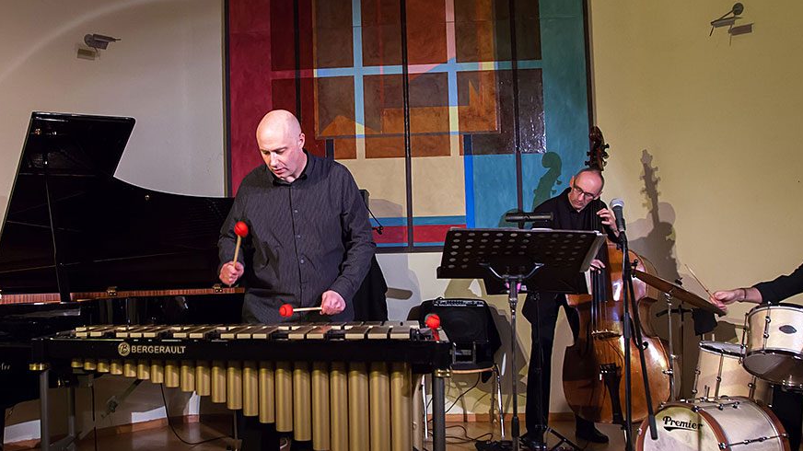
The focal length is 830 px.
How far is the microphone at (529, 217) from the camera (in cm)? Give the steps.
Edges: (503, 217), (554, 219)
Real size across the line of sight: about 24.6 cm
Size in pixels = sqrt((554 - 503)^2 + (219 - 217)^2) = 51 px
Distance = focal length * real size / size in pixels = 830 * 24.6 / 51 = 400.4 cm
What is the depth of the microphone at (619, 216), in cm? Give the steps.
Edges: (614, 198), (623, 234)
Real size across the line of sight: about 13.6 cm
Size in pixels = sqrt((623 - 614)^2 + (234 - 198)^2) = 37 px
Distance = focal length * real size / size in pixels = 830 * 13.6 / 37 = 305.1 cm
